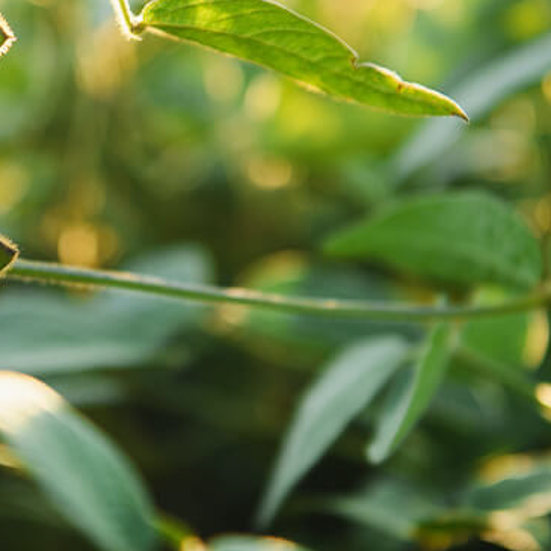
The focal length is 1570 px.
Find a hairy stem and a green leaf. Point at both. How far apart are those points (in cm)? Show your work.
Hairy stem: pixel (261, 296), depth ≈ 29.0 cm
Green leaf: pixel (289, 47), depth ≈ 26.6 cm
Offset across the image ≈ 4.4 cm
Depth offset = 29.0 - 26.6 = 2.4 cm
Distance = √(offset across the image² + depth offset²) = √(4.4² + 2.4²) = 5.0 cm
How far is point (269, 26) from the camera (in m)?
0.265
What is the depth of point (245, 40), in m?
0.267
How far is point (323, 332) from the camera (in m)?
0.404
